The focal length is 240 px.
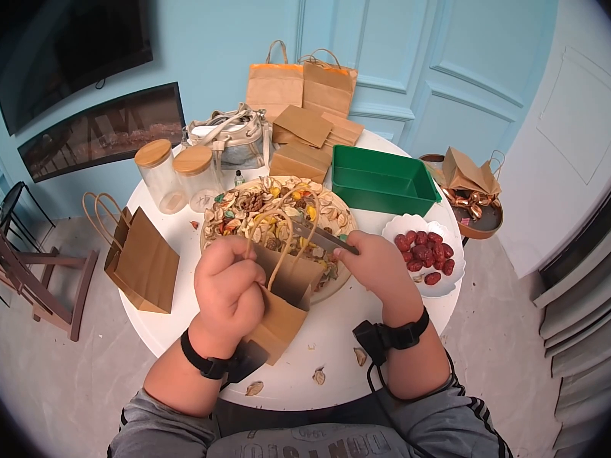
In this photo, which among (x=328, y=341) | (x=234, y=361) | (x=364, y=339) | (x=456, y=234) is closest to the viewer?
(x=234, y=361)

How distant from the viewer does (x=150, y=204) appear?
488 mm

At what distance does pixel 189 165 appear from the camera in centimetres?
40.2

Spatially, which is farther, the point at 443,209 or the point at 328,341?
the point at 443,209

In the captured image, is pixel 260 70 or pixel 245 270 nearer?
pixel 245 270

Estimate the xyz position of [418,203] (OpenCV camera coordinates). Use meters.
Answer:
(0.276, -0.059, 0.525)

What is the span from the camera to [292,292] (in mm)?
288

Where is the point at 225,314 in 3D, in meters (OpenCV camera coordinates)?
(-0.070, 0.076, 0.189)

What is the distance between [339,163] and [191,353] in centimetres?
53.3

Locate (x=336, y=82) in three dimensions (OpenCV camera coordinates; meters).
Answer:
(0.095, -0.458, 0.630)

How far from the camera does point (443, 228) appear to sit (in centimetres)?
44.5

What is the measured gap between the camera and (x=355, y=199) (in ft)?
1.678

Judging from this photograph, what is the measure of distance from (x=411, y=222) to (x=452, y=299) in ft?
0.625

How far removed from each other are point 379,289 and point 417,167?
1.415ft

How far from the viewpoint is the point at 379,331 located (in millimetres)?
296

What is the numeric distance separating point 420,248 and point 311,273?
0.848 ft

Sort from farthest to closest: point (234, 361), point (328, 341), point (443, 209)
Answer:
1. point (443, 209)
2. point (328, 341)
3. point (234, 361)

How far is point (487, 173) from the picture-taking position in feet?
2.372

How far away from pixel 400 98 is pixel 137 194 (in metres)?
0.946

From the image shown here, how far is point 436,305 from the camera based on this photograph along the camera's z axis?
0.388 metres

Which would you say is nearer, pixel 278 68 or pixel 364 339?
pixel 364 339

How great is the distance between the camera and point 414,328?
0.884 feet

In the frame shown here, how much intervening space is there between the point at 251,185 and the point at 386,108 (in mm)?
636
